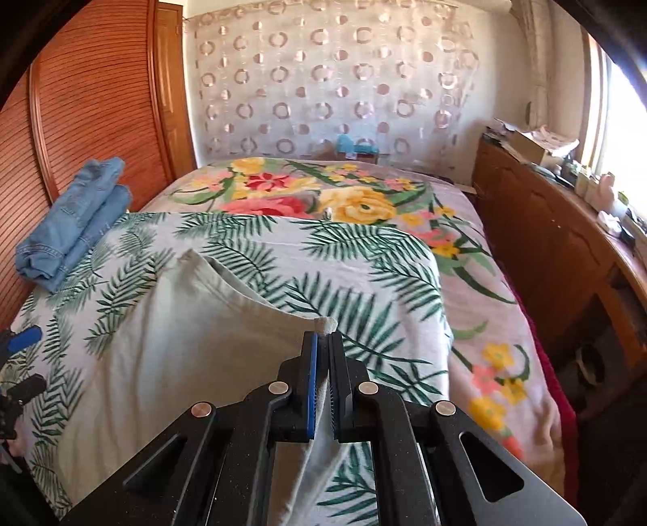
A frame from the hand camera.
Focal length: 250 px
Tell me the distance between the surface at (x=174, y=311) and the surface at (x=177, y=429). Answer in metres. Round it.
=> 0.16
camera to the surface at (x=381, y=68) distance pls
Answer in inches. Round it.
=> 50
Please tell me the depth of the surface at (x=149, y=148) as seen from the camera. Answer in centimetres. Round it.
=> 90
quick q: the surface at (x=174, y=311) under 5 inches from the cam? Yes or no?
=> no
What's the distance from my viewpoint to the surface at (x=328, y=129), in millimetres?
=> 1670
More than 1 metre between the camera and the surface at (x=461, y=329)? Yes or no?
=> no
